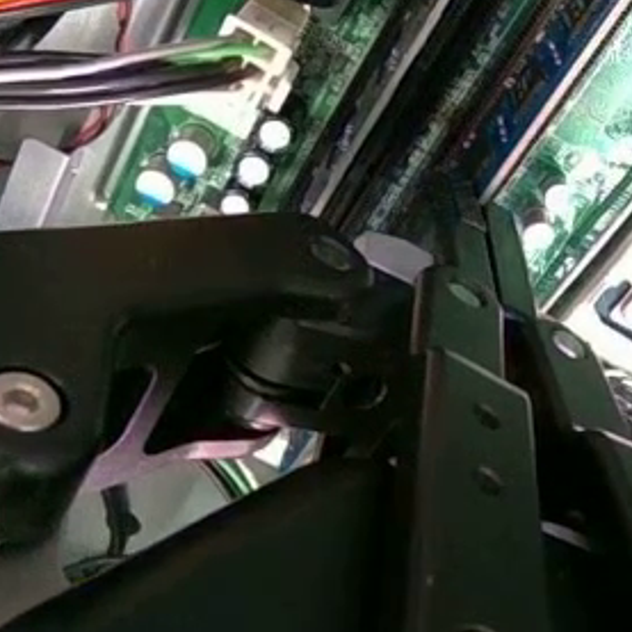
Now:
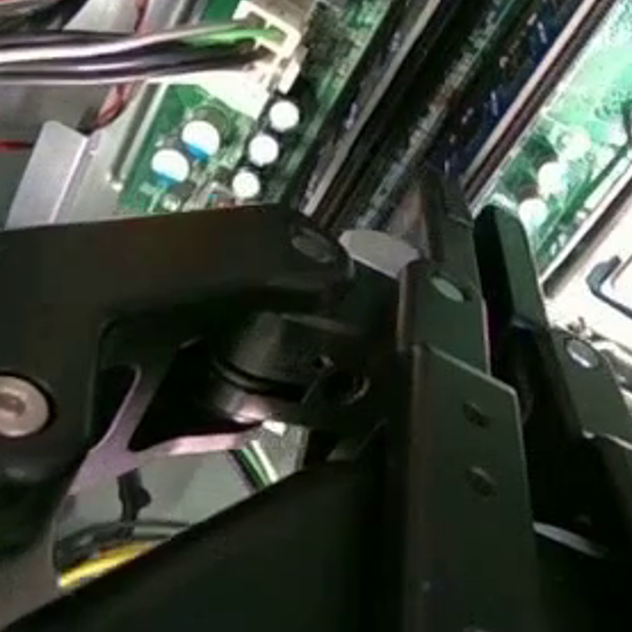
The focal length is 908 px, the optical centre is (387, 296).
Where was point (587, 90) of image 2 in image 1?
[597, 107]
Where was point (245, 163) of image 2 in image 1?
[234, 184]
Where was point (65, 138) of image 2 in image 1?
[44, 156]
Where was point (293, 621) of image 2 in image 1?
on the gripper
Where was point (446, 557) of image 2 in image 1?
on the gripper
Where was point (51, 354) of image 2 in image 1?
on the gripper
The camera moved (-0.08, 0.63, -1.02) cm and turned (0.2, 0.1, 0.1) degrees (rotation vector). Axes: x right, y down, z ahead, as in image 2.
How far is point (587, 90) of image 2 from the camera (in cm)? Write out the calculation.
Match in image 1: (597, 107)
Lens distortion: small
Without the rotation = (597, 107) rotated by (-0.2, -0.1, -0.1) degrees = (595, 110)
Disparity in y = 110 − 90 = 20 px
Pixels from centre = 110 − 296 = -186 px
Depth = (focal length × move down − pixels from centre × move ahead) ÷ disparity = (908 × 0.63 − (-186) × (-1.02)) ÷ 20 = (572.04 − 189.72) ÷ 20 = 382.32 ÷ 20 = 19.1 cm
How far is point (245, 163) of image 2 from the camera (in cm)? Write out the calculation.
Match in image 1: (234, 184)
Lens distortion: small
Without the rotation = (234, 184) rotated by (-0.2, -0.1, -0.1) degrees = (232, 187)
Disparity in y = 187 − 163 = 24 px
Pixels from centre = 187 − 296 = -109 px
Depth = (focal length × move down − pixels from centre × move ahead) ÷ disparity = (908 × 0.63 − (-109) × (-1.02)) ÷ 24 = (572.04 − 111.18) ÷ 24 = 460.86 ÷ 24 = 19.2 cm
